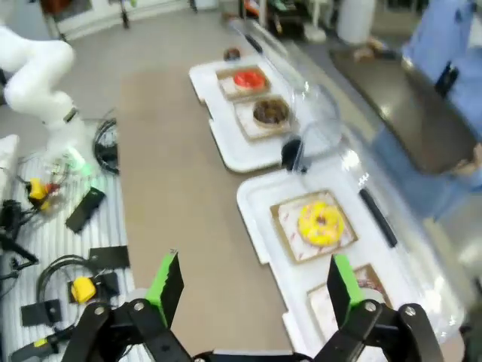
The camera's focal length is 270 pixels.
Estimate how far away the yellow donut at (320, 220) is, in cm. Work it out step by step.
True size ≈ 9.1 cm
Edges: (299, 216), (342, 232)
Size in the image = sqrt((342 - 299)^2 + (232 - 216)^2) = 46 px
Distance from the camera = focal length * true size / size in the image = 270 * 9.1 / 46 = 53.4 cm
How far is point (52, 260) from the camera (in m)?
0.628
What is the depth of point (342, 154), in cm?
41.8
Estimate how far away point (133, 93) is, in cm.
80.7
